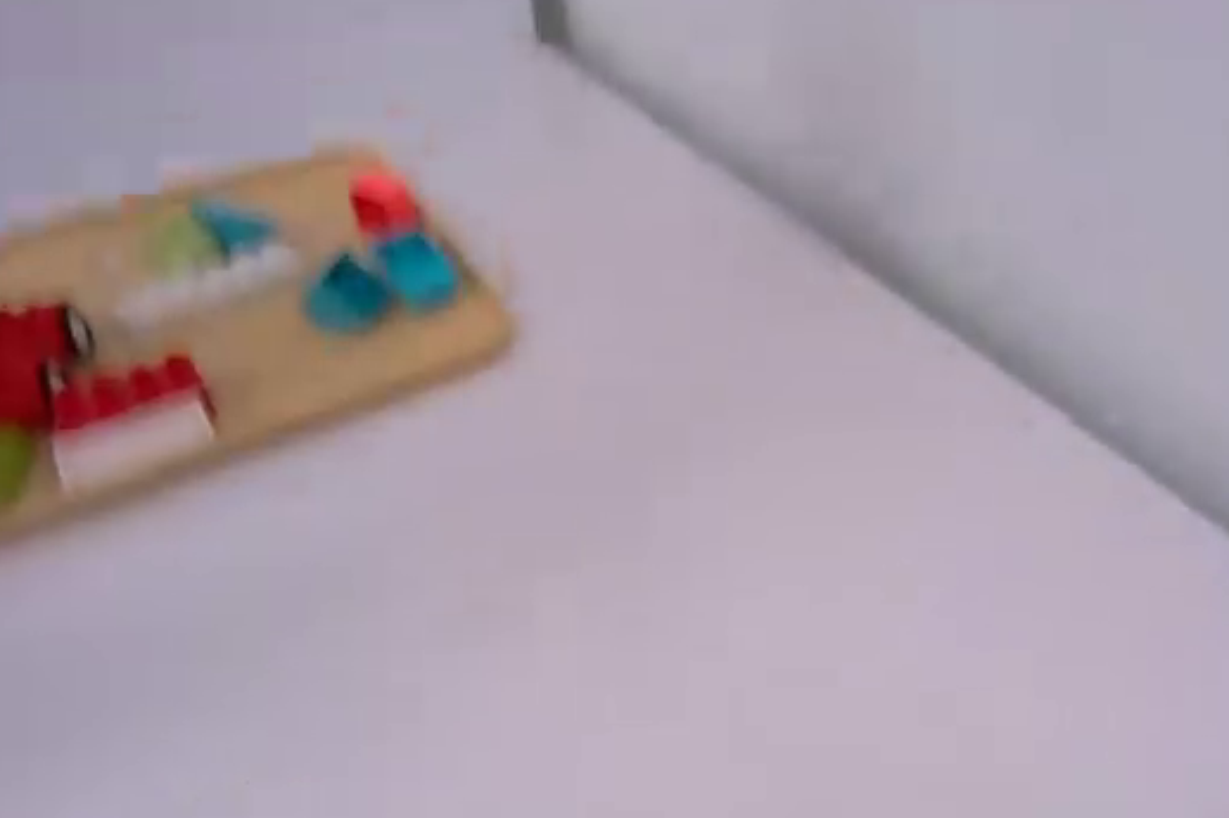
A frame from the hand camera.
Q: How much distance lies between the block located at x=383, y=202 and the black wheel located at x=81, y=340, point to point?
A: roughly 0.174 m
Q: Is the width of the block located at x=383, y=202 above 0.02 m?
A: yes
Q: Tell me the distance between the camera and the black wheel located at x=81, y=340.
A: roughly 0.479 m
